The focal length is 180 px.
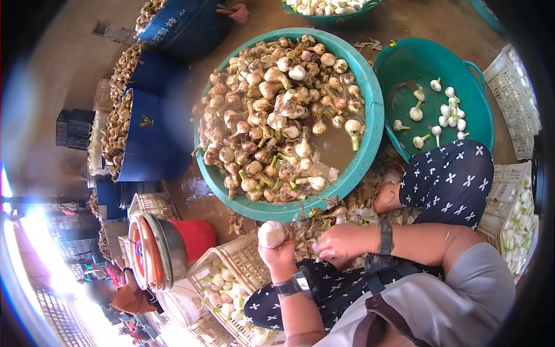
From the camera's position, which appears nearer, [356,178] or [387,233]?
[387,233]

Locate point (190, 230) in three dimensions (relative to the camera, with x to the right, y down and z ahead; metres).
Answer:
(-0.418, 0.271, 0.784)

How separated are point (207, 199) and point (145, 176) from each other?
480mm

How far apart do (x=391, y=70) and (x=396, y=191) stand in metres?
0.47

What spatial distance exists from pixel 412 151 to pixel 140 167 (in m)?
1.44

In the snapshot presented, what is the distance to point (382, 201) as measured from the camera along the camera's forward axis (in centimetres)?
49.1

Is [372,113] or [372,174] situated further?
[372,174]

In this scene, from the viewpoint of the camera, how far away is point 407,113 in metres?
0.54

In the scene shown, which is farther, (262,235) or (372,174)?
(372,174)

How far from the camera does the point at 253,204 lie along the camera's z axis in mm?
655

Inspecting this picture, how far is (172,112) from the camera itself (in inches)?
46.02

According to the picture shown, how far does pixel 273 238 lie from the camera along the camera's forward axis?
37.5 cm

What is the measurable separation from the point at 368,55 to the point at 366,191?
0.63 meters

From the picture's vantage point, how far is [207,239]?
0.85 meters

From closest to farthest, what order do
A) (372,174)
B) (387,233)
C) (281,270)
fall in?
(387,233)
(281,270)
(372,174)

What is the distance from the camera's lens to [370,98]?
43.8 cm

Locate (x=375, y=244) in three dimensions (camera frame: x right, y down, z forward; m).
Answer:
(0.185, 0.127, 0.269)

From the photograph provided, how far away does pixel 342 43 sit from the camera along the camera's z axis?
45.3cm

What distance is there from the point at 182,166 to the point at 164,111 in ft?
1.65

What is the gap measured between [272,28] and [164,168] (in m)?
1.23

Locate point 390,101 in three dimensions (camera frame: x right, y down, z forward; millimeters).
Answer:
(465, -297, 557)

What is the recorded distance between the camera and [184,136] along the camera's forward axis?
132.9 cm

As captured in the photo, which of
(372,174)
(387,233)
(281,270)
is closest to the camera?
(387,233)
